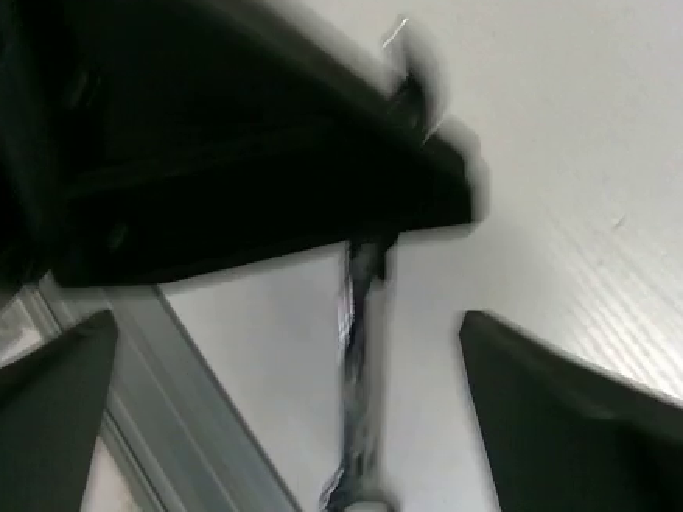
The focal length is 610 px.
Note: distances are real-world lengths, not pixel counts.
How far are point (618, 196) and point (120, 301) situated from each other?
28.0 centimetres

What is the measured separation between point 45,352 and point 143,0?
0.225 ft

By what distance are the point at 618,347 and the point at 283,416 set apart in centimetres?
16.6

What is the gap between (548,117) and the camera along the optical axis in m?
0.297

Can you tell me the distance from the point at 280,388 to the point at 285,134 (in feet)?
0.734

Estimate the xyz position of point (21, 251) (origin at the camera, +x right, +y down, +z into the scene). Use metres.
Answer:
(-0.066, -0.001, 0.121)

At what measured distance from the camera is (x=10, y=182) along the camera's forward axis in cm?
11.9

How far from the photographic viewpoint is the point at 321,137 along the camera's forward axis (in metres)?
0.127

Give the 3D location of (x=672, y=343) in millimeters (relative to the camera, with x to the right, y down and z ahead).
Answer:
(144, 38, 278)

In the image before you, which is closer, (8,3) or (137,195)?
(8,3)

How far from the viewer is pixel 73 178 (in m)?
0.119

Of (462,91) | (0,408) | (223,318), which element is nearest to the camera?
(0,408)

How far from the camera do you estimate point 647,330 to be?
281 millimetres

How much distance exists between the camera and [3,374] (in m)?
0.100

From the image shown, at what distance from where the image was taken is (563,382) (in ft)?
0.330

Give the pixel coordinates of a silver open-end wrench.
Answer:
[358,375]

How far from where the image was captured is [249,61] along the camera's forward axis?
0.118 metres

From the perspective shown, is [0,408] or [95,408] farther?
[95,408]
